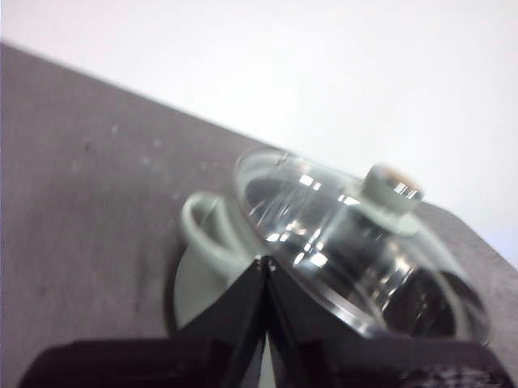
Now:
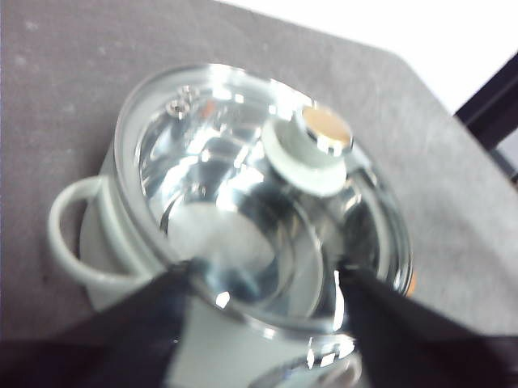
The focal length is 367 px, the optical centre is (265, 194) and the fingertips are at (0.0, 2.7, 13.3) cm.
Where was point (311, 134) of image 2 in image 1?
[389, 182]
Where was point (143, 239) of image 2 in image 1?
[249, 226]
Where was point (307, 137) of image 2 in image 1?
[385, 184]
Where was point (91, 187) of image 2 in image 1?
[209, 203]
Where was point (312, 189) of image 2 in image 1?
[391, 225]
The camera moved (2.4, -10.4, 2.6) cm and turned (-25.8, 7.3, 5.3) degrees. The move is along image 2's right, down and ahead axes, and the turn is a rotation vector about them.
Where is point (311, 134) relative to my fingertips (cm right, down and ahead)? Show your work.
In image 1: (389, 182)
Lens distortion: small
With the camera's turn undone = (389, 182) rotated by (25.8, -7.3, -5.3) degrees = (341, -6)
Disparity in y = -6 - 134 = -140 px
Pixels from centre = -6 - 194 = -200 px
Depth = (focal length * move down - pixels from centre * move ahead) / disparity = (367 * (-10.4) - (-200) * 2.6) / (-140) = (-3816.8 - (-520)) / (-140) = -3296.8 / (-140) = 23.5 cm
Right of the camera = (x - centre x) * depth / focal length = (311 - 265) * 23.5 / 367 = 2.9 cm
Down from the camera = (y - centre y) * depth / focal length = (134 - 194) * 23.5 / 367 = -3.8 cm
Offset = (right, down, depth) - fingertips = (2.9, -3.8, 23.5) - (0.0, 2.7, 13.3) = (2.9, -6.5, 10.2) cm
Between the fingers? no
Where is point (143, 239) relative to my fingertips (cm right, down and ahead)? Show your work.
In image 1: (249, 226)
Lens distortion: small
With the camera's turn undone = (249, 226) rotated by (25.8, -7.3, -5.3) degrees = (193, 58)
Disparity in y = 58 - 239 = -181 px
Pixels from centre = 58 - 194 = -136 px
Depth = (focal length * move down - pixels from centre * move ahead) / disparity = (367 * (-10.4) - (-136) * 2.6) / (-181) = (-3816.8 - (-353.6)) / (-181) = -3463.2 / (-181) = 19.1 cm
Right of the camera = (x - centre x) * depth / focal length = (143 - 265) * 19.1 / 367 = -6.3 cm
Down from the camera = (y - centre y) * depth / focal length = (239 - 194) * 19.1 / 367 = 2.3 cm
Offset = (right, down, depth) - fingertips = (-6.3, 2.3, 19.1) - (0.0, 2.7, 13.3) = (-6.3, -0.4, 5.8) cm
Between the fingers? no
